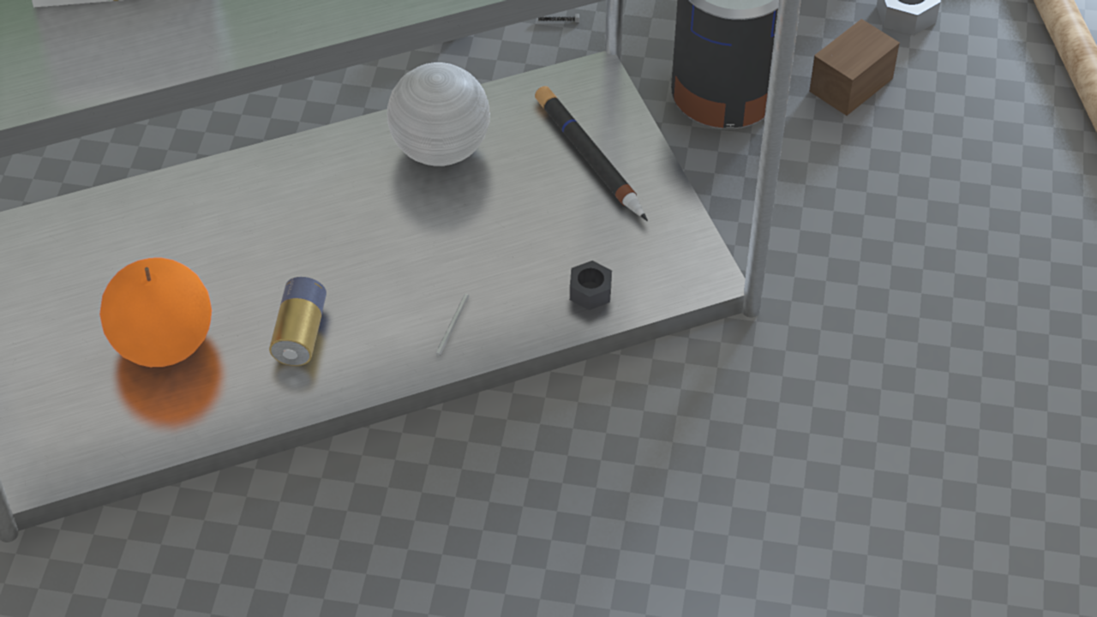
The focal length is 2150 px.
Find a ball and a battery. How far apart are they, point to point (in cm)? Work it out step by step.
Ball: pixel (438, 114), depth ≈ 136.2 cm
Battery: pixel (297, 321), depth ≈ 129.6 cm
Gap across the image ≈ 15.4 cm
Depth gap = 136.2 − 129.6 = 6.6 cm
Total distance = √(gap across the image² + depth gap²) = √(15.4² + 6.6²) = 16.8 cm
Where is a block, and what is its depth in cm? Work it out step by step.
Pixel: (854, 67)
Edges: (816, 96), (891, 37)
Size in the image = √((891 − 816)² + (96 − 37)²) = 95 px
True size ≈ 6.4 cm
Depth = focal length × true size ÷ size in the image = 2150 × 6.4 ÷ 95 = 144.8 cm
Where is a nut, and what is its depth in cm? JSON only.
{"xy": [590, 275], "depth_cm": 134.6}
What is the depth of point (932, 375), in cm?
132.8
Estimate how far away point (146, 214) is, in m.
1.384
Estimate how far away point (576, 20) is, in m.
1.519
